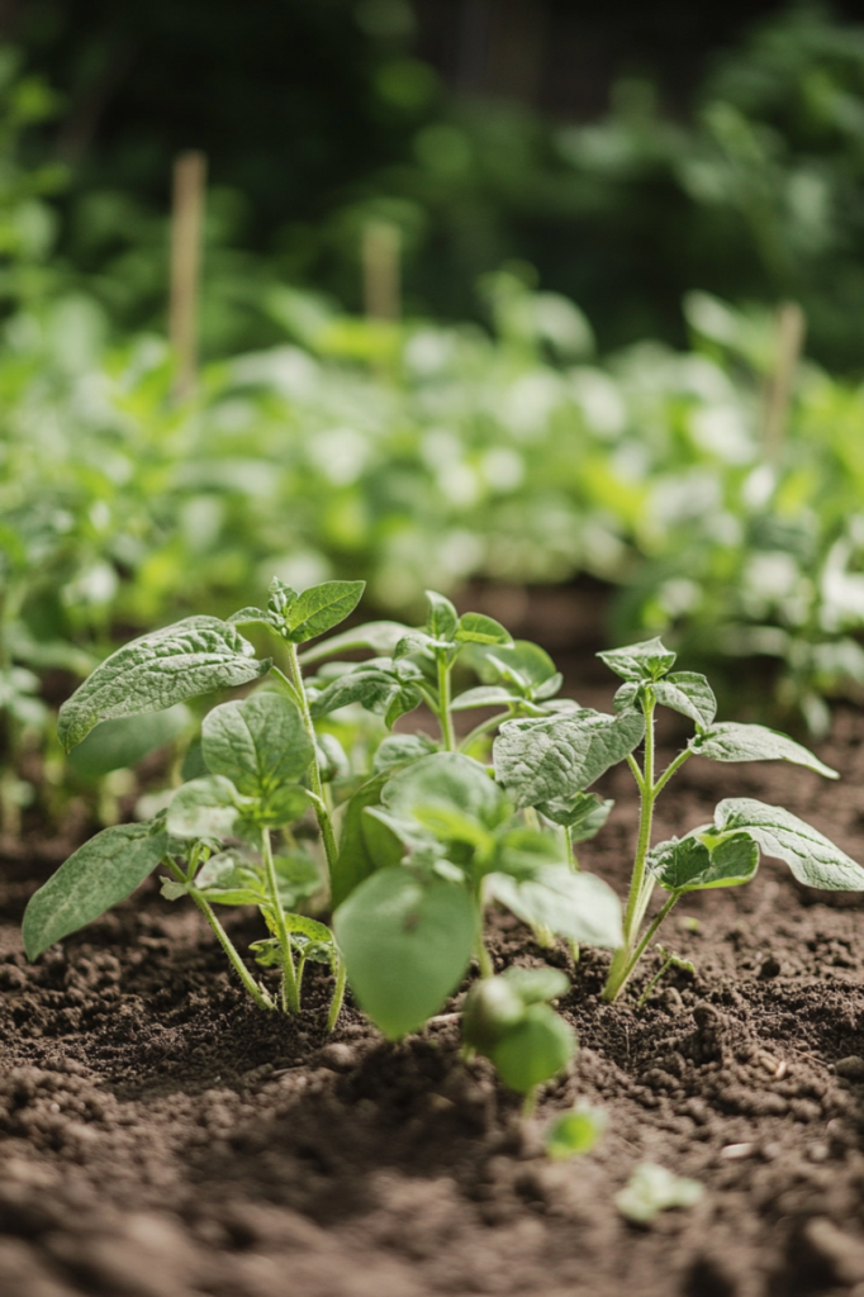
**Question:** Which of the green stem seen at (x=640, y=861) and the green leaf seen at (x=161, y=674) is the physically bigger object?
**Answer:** The green stem.

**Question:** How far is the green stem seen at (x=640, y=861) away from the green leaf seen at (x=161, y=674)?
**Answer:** 19.9 centimeters.

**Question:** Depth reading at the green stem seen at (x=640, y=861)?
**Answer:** 62.1 centimeters.

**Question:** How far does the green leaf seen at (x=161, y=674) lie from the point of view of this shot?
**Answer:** 57.8 centimeters.

